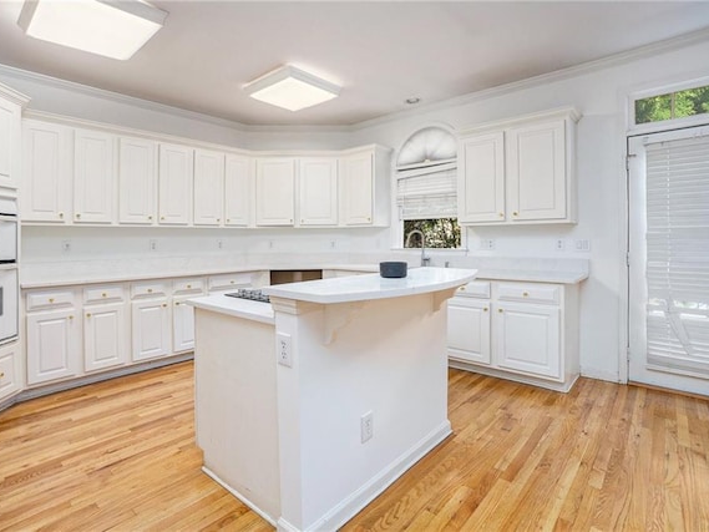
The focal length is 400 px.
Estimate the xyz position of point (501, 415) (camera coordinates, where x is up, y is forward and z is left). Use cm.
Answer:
(-104, 281, -102)

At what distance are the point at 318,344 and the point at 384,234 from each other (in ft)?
11.6

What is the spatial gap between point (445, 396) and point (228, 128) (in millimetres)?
4136

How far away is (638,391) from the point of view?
3.25 metres

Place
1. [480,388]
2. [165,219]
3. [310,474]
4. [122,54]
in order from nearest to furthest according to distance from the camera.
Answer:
1. [310,474]
2. [122,54]
3. [480,388]
4. [165,219]

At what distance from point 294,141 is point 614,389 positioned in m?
4.39

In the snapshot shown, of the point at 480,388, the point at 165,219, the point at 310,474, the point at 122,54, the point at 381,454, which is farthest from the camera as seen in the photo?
the point at 165,219

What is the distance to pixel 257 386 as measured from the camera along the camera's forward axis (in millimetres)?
1735

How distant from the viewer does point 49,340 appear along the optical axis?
3.08 m

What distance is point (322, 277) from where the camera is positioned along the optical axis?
16.4ft

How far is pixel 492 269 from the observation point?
3.99 meters

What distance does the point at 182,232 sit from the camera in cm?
448

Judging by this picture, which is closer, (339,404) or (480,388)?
(339,404)

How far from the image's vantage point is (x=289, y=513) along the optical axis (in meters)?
1.58

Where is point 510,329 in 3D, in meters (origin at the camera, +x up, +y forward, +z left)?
(-0.54, 3.42, -1.32)

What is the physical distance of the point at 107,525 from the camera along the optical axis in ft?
5.49

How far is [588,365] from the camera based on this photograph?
11.9 feet

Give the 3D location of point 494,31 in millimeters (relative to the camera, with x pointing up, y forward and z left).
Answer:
(1717, 2949, -1018)

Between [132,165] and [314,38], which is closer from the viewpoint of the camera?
[314,38]

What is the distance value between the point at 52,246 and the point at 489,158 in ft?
13.5

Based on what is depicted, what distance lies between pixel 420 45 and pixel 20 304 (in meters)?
3.67

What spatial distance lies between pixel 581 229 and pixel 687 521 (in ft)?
7.86

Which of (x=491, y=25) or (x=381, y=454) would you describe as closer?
(x=381, y=454)
